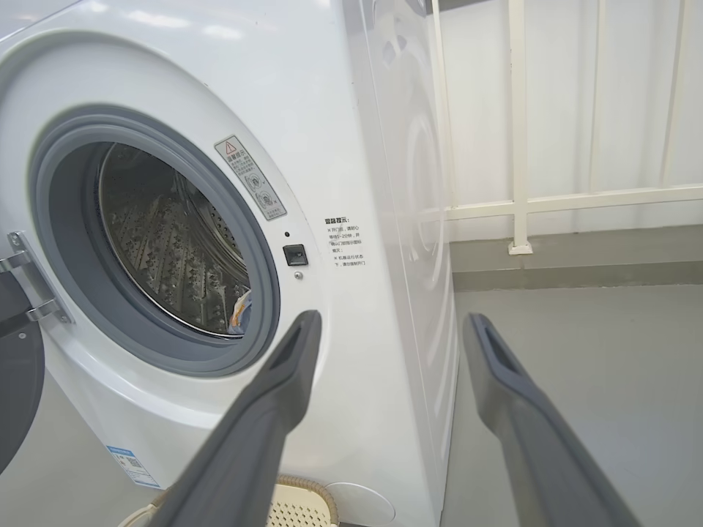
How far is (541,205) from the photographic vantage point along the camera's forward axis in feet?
3.227

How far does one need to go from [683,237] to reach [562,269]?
38.8 centimetres

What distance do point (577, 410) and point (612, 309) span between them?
1.256 feet

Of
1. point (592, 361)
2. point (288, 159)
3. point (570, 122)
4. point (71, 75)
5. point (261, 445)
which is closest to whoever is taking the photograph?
point (261, 445)

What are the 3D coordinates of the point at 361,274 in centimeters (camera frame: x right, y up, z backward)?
(1.0, -1.0, -31.9)

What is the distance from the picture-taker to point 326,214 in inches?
12.01

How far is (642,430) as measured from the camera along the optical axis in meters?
0.548

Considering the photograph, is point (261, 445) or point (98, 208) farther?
point (98, 208)

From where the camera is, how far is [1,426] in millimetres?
467

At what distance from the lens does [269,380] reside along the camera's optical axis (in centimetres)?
8.0

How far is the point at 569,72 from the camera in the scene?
0.874 meters

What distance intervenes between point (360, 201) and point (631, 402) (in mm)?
665

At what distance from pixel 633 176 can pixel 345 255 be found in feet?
3.359

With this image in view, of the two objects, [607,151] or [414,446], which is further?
[607,151]

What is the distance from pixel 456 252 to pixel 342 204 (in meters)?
0.909

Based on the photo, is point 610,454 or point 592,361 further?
point 592,361

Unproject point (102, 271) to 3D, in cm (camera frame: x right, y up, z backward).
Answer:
(-33.5, -1.2, -50.6)

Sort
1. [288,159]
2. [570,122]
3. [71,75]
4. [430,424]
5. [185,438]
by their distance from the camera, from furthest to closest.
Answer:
1. [570,122]
2. [185,438]
3. [430,424]
4. [71,75]
5. [288,159]

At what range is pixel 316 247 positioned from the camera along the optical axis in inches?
13.45

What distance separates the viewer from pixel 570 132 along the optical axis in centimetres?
92.9

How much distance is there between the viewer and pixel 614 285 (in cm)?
94.0

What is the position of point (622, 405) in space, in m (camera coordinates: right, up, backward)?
(0.491, -0.260, -0.600)

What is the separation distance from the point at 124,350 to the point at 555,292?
1015 millimetres
